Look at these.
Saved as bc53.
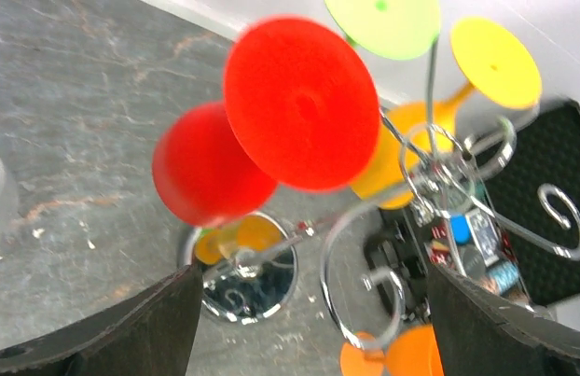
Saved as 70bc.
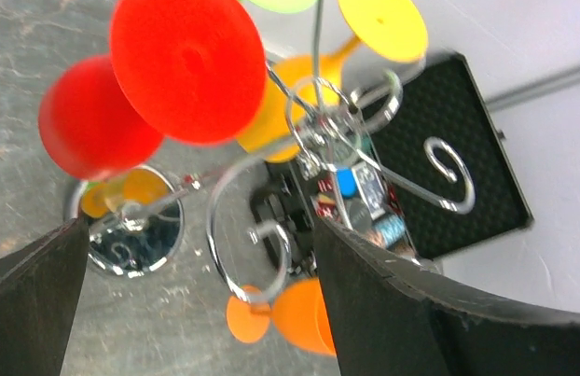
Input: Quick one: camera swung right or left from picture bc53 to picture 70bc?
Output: right
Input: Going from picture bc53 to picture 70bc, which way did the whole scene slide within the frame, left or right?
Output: left
